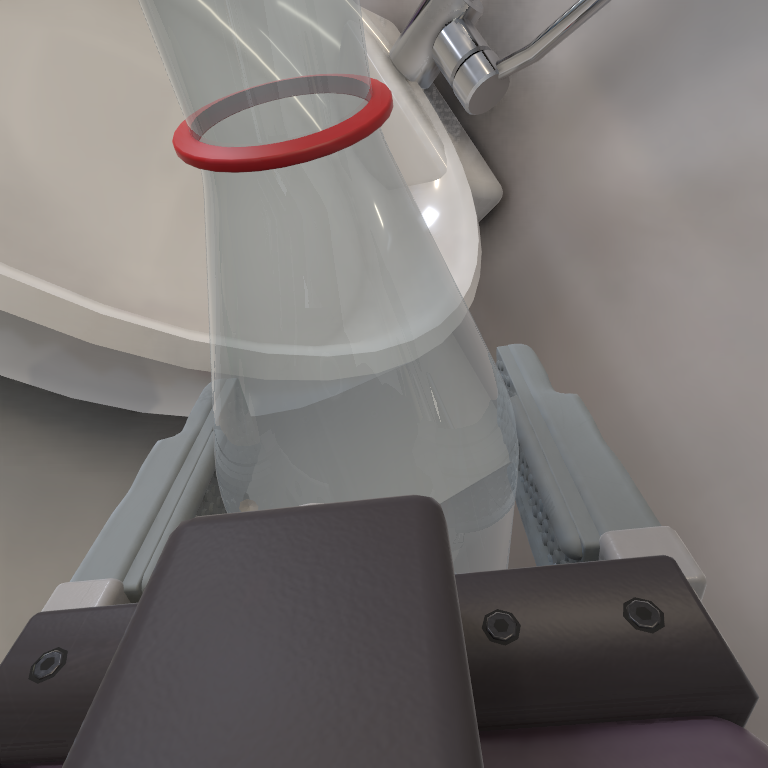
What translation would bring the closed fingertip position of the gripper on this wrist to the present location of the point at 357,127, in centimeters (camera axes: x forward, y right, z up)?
(-9.5, 0.1, 3.8)

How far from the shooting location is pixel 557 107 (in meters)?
0.420

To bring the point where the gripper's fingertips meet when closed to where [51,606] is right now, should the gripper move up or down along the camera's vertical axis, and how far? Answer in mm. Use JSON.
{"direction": "down", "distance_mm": 34}

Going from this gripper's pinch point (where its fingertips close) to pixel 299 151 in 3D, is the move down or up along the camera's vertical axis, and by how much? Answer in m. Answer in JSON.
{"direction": "up", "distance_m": 0.033}

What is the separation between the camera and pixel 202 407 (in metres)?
0.139

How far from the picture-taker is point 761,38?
326 millimetres

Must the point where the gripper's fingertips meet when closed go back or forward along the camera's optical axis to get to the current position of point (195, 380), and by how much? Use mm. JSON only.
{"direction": "forward", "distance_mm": 32}

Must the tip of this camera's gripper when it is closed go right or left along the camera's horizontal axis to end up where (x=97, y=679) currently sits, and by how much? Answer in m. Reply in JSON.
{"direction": "left", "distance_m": 0.033}

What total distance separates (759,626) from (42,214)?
575mm

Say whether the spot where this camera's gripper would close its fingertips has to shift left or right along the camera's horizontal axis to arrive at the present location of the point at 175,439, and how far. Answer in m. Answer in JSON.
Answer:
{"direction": "left", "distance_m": 0.049}

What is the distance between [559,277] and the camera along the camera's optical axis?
44.5 cm

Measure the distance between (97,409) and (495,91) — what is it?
0.380 metres

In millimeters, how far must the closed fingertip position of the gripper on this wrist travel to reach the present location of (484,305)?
369

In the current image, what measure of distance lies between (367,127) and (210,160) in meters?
0.020

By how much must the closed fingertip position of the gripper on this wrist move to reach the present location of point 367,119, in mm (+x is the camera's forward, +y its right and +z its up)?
(-93, 2, 39)

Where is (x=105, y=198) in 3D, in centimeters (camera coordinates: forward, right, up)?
(31.4, -17.6, 11.7)

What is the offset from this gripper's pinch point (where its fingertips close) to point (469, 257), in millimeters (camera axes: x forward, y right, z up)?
(184, 63, 92)

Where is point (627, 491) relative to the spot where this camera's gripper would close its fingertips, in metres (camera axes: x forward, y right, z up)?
(-0.066, 0.049, -0.015)

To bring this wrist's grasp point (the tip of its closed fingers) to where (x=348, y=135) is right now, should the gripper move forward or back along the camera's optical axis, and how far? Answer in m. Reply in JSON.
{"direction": "back", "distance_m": 0.095}

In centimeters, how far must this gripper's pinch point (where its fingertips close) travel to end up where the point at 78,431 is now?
19.7
